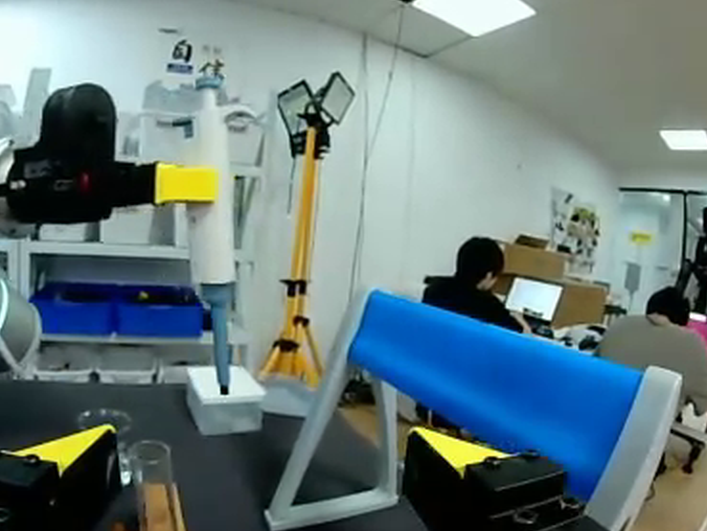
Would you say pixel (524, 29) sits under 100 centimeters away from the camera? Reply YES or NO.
NO
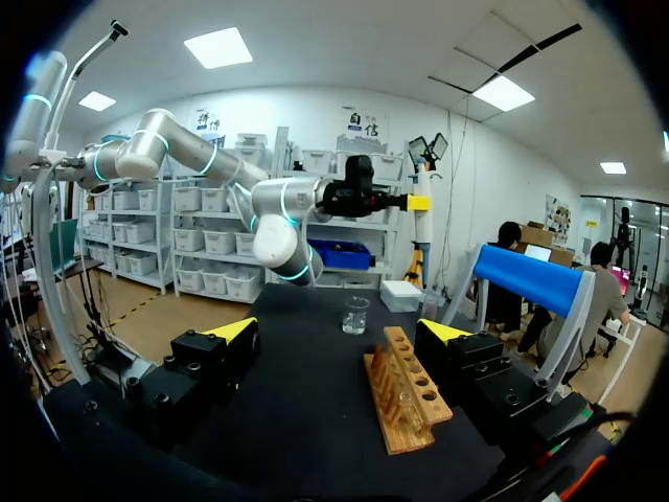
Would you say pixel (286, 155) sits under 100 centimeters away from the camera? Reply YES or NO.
NO
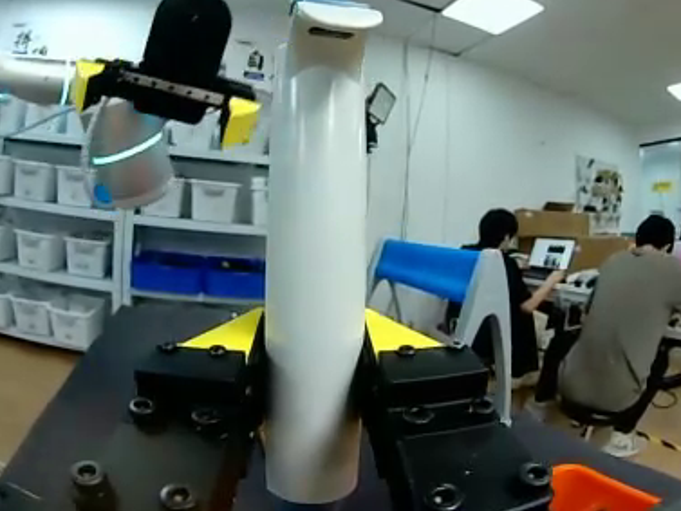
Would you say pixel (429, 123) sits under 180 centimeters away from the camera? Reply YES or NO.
NO
